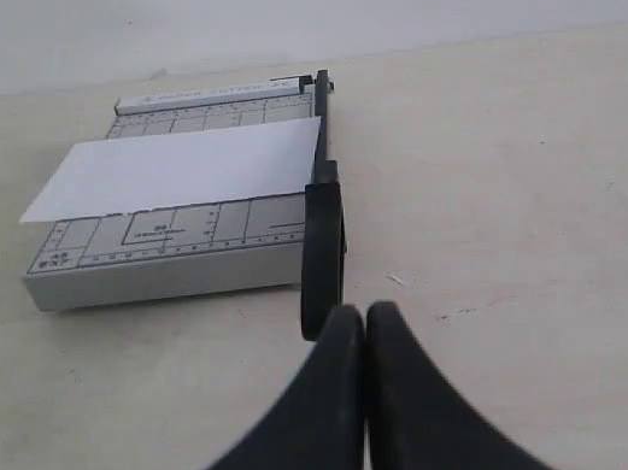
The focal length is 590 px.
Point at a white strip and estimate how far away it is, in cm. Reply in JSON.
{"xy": [166, 170], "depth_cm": 44.1}
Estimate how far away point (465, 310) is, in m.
0.352
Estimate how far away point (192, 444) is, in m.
0.296
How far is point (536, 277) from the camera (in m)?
0.369
